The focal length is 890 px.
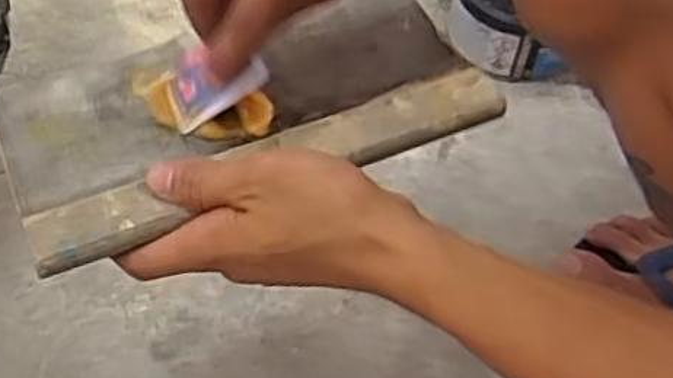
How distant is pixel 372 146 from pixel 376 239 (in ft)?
0.25

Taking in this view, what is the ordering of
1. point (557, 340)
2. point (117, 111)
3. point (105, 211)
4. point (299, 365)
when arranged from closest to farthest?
1. point (557, 340)
2. point (105, 211)
3. point (117, 111)
4. point (299, 365)

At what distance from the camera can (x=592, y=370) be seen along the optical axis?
1.214 feet

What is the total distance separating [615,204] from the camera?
2.460 feet

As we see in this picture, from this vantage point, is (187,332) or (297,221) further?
(187,332)

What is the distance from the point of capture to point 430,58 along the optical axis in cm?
49.3

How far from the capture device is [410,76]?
1.594 ft

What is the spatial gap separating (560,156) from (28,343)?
45.8 centimetres

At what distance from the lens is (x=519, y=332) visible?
377mm

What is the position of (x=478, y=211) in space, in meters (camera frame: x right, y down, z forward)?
(0.113, 0.017, 0.740)

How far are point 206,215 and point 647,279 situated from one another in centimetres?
38.3

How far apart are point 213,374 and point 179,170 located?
0.27m

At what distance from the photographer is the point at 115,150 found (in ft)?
1.44

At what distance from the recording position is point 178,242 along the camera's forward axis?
0.41 m

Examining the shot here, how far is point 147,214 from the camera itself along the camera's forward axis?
41.1 cm

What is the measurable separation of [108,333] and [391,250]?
345 millimetres

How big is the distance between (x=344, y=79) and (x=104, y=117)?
130mm

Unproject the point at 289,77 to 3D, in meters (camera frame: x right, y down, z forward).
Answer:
(-0.026, -0.060, 0.477)

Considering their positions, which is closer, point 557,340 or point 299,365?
point 557,340

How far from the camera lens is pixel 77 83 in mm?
460

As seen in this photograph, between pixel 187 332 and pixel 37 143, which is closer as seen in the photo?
pixel 37 143

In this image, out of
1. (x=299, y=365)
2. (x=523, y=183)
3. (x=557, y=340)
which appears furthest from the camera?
(x=523, y=183)

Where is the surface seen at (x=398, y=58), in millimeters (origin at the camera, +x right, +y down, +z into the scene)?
(34, -72, 492)
